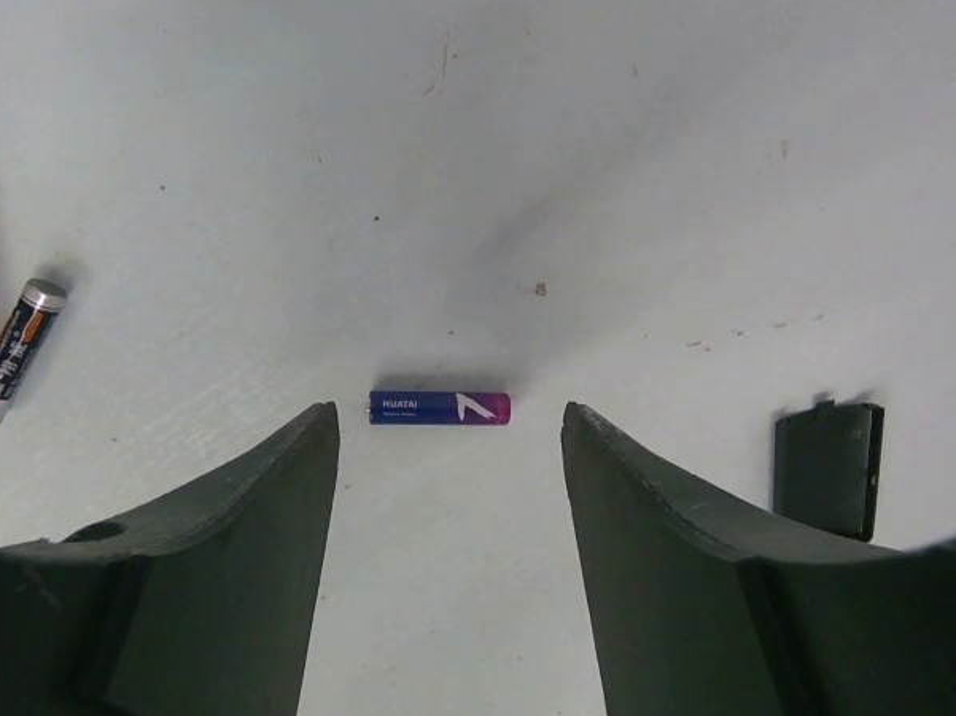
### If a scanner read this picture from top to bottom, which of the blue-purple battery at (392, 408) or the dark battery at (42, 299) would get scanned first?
the dark battery

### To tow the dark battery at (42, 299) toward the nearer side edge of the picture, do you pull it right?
no

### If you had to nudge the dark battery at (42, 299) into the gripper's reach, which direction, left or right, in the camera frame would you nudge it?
right

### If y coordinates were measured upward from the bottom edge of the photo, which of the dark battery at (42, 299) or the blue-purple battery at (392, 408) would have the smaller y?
the blue-purple battery

